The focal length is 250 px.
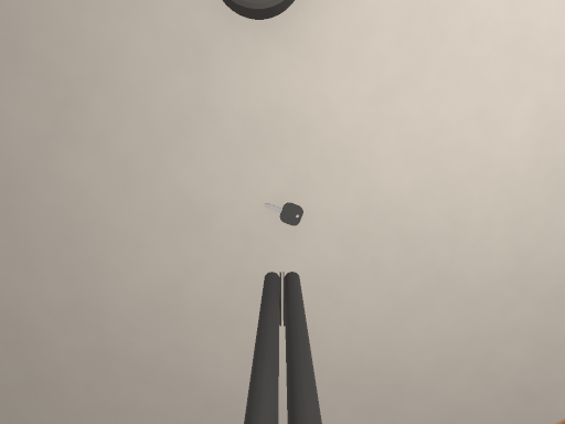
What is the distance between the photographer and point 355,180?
0.28 metres

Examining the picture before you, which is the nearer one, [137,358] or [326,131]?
[326,131]

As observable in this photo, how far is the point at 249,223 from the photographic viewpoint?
0.28 meters

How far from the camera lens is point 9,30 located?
0.24 metres

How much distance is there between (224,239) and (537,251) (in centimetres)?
36.2

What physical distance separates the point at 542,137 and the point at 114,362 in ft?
1.81

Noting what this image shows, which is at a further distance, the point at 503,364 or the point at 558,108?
the point at 503,364

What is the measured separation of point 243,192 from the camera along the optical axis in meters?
0.28

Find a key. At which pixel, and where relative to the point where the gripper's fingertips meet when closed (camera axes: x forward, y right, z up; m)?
[288, 212], offset (0.134, 0.007, 0.040)

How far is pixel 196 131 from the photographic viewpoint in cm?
26.4

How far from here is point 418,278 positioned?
0.975 ft

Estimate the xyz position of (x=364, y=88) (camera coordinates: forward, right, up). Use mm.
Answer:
(261, 84, 126)

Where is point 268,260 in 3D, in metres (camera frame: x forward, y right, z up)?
(0.289, -0.016, -0.055)

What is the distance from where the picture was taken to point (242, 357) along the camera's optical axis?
0.31 meters

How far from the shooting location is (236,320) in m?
0.30

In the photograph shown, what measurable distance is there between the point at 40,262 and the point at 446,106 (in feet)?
1.55

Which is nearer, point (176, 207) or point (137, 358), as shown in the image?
point (176, 207)

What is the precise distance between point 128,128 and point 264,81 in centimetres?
14.8
